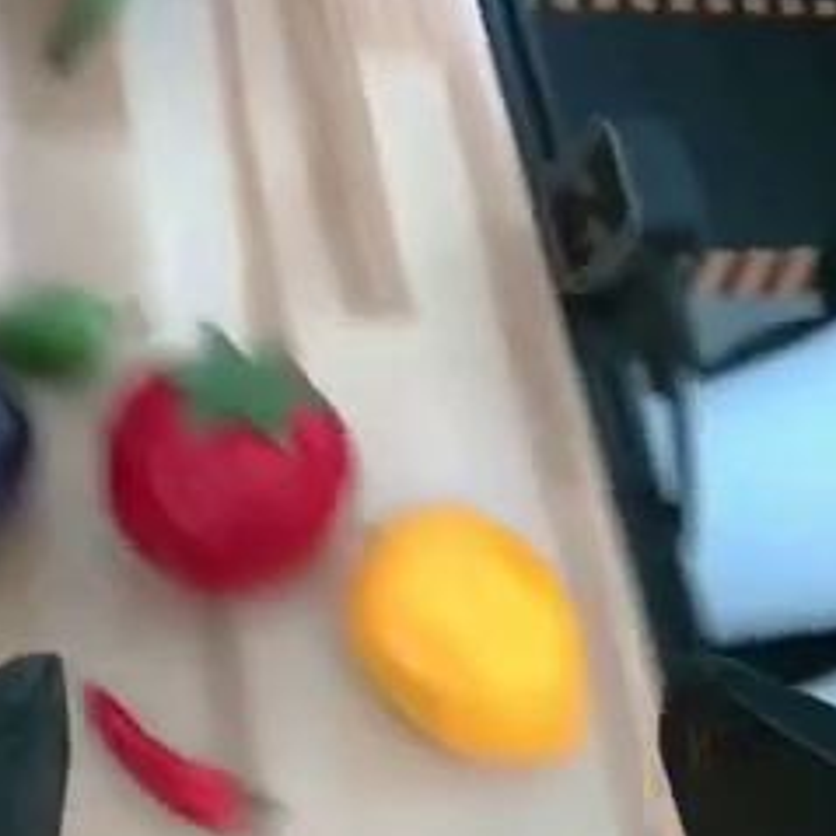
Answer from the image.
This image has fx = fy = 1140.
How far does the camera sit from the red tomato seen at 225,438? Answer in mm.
282 mm
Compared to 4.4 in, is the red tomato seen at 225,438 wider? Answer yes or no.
No
